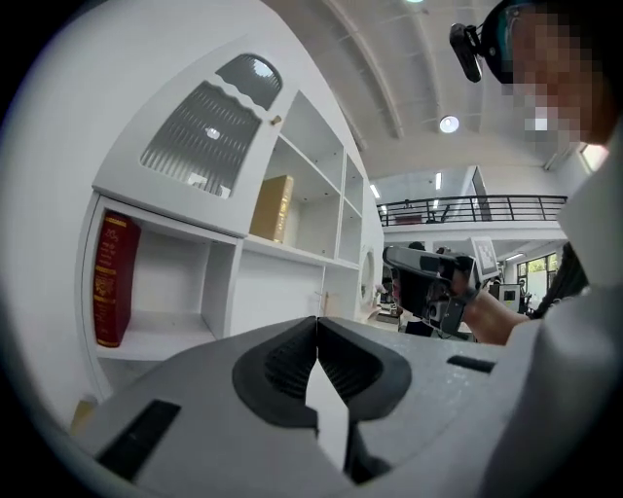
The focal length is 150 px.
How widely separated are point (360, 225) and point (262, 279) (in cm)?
63.1

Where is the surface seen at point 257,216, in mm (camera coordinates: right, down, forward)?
(-178, -98, 447)

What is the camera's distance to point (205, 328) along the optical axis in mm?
314

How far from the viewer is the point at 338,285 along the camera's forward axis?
87.5cm

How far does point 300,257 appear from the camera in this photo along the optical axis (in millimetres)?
528

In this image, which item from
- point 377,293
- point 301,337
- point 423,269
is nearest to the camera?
point 301,337

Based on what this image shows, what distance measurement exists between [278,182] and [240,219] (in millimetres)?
221

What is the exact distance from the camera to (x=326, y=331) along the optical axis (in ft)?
0.31

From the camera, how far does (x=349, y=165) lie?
834mm

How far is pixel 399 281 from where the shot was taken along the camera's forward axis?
0.22 m

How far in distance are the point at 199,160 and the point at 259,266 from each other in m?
0.46

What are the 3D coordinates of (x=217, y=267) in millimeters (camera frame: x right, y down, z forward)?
(-244, 53, 334)

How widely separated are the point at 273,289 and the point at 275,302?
0.223 feet

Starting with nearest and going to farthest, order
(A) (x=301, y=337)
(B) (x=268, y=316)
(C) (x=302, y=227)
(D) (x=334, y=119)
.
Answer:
1. (A) (x=301, y=337)
2. (B) (x=268, y=316)
3. (C) (x=302, y=227)
4. (D) (x=334, y=119)

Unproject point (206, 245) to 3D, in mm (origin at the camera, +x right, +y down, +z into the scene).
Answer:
(-345, -5, 416)

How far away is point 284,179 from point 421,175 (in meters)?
6.41

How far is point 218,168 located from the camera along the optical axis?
0.24 metres

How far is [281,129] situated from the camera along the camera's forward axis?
635 mm

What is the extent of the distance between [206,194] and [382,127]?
5.64 m

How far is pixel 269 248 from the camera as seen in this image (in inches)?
16.15

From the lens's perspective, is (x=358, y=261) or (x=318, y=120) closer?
(x=318, y=120)

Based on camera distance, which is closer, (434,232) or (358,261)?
(358,261)
